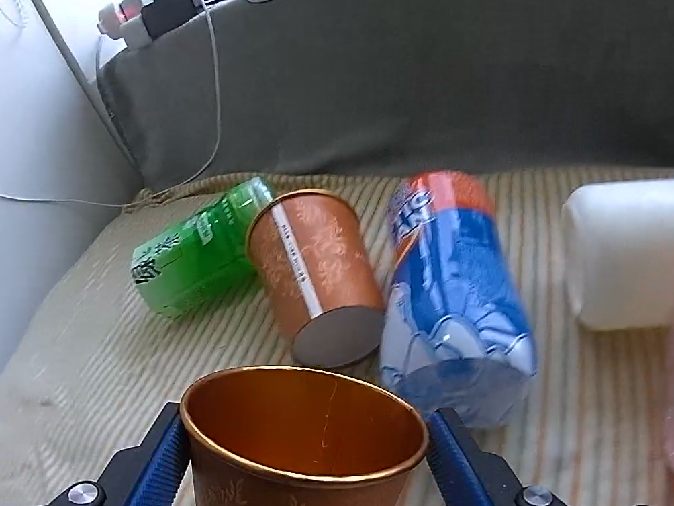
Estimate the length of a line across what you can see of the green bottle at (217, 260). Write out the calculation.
Real span ~ 6.6 cm
Opposite edges: (188, 216), (236, 288)
Apparent span = sqrt((236 - 188)**2 + (288 - 216)**2) = 87 px
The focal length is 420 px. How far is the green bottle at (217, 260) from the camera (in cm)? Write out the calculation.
Distance = focal length * real span / apparent span = 420 * 6.6 / 87 = 31.9 cm
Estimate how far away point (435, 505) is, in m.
0.162
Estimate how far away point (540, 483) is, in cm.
14.8
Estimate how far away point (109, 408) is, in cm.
28.2
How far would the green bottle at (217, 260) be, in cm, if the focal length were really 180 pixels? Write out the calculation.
Distance = focal length * real span / apparent span = 180 * 6.6 / 87 = 13.7 cm
